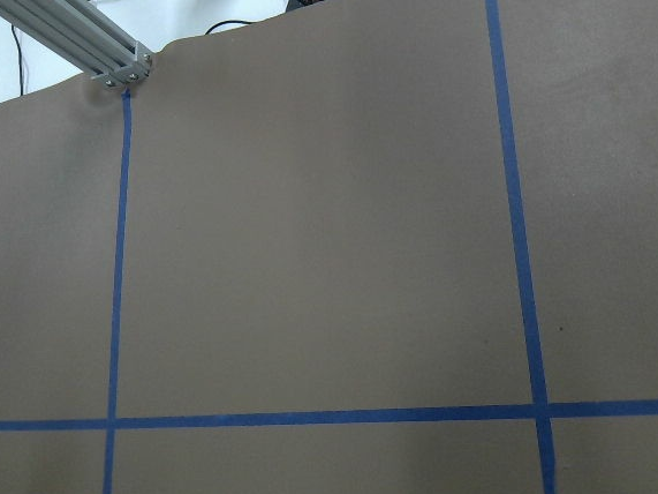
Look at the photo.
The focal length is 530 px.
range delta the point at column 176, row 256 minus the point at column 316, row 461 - 10.1 cm.
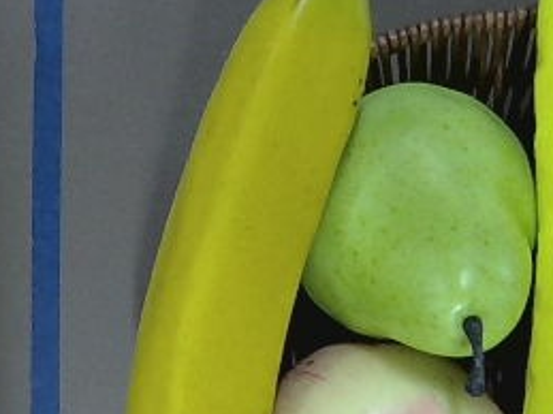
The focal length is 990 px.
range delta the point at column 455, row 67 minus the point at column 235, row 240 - 5.1 cm.
